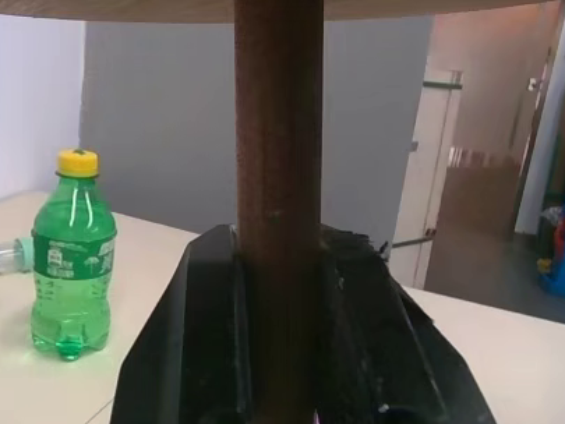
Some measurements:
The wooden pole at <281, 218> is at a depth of 7.8 cm.
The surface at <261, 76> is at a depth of 7.5 cm.
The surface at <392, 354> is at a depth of 6.4 cm.
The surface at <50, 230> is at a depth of 39.3 cm.
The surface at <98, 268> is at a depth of 41.3 cm.
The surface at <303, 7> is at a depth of 7.4 cm.
